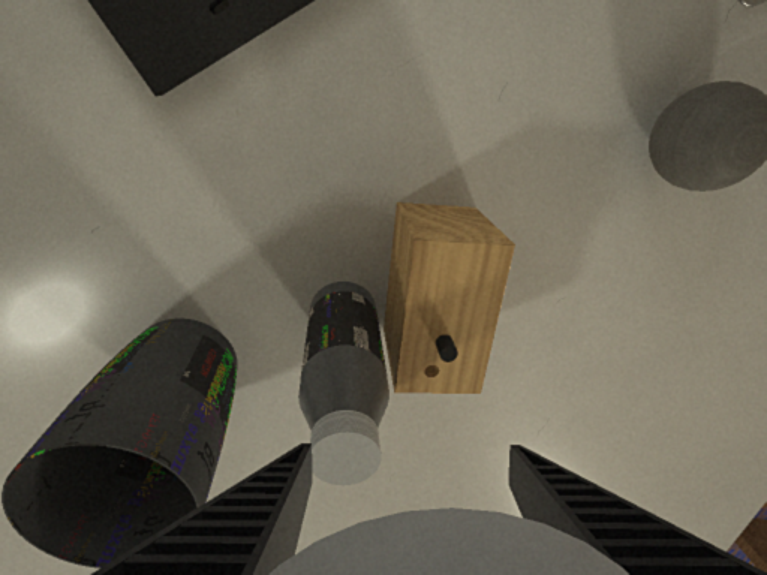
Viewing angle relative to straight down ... 26 deg
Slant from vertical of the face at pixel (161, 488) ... 2 deg
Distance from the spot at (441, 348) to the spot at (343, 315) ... 59 millimetres
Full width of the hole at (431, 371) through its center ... 8 millimetres
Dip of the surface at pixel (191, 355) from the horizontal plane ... 86 deg
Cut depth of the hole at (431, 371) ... 4 millimetres
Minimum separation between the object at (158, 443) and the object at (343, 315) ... 51 millimetres
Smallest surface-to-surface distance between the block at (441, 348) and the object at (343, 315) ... 6 millimetres
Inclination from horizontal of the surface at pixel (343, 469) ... 0 deg
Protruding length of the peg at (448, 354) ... 12 millimetres
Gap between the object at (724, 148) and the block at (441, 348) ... 98 millimetres
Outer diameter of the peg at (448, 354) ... 9 millimetres
